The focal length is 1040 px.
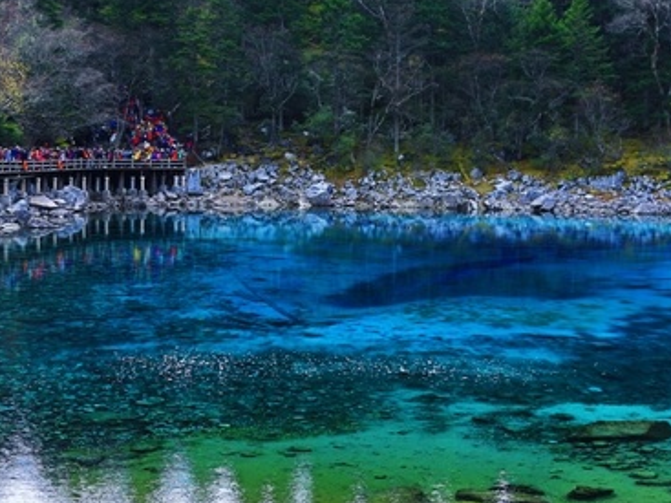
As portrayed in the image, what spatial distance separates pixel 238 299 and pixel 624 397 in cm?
1717

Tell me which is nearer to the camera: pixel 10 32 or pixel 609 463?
pixel 609 463

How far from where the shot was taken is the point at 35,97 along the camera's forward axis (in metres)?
72.5

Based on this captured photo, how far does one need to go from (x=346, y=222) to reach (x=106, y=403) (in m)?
45.1

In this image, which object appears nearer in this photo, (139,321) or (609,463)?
(609,463)

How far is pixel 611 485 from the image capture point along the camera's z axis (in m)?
16.3

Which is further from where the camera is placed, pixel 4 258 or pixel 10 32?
pixel 10 32

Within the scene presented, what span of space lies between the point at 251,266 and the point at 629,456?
28923 mm

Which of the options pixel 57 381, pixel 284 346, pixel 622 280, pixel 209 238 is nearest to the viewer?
pixel 57 381

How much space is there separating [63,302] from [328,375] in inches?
545

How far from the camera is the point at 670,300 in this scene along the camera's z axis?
36.0 meters

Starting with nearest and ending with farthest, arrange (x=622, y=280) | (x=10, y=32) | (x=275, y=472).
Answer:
1. (x=275, y=472)
2. (x=622, y=280)
3. (x=10, y=32)

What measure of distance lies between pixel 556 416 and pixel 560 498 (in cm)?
532

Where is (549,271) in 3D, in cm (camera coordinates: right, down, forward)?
(909, 85, 4379)

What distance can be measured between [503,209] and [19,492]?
60.6 m

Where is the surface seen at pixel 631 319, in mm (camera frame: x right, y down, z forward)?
(9428, 2155, 32683)

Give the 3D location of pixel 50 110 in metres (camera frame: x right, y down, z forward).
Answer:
(-20.64, -10.26, 76.95)

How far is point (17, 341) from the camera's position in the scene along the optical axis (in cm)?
2897

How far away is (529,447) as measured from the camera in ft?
60.9

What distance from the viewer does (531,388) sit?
2347 cm

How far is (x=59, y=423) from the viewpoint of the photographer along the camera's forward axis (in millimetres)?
20358

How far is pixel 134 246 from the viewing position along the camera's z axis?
173ft

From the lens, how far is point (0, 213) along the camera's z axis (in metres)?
60.5
